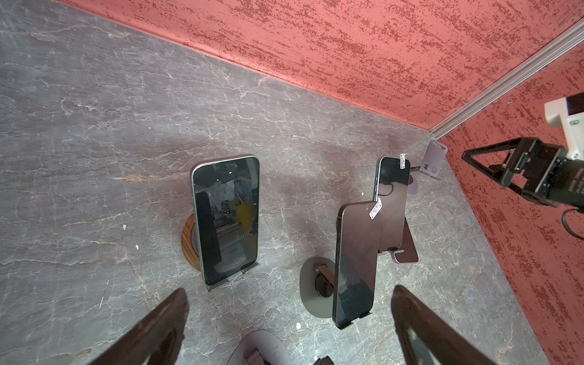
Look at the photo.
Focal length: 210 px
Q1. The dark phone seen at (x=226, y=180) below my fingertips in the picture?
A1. no

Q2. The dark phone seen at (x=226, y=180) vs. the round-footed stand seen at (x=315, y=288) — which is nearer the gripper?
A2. the dark phone

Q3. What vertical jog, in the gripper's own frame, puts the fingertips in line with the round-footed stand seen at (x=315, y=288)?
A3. down: 19.8 cm

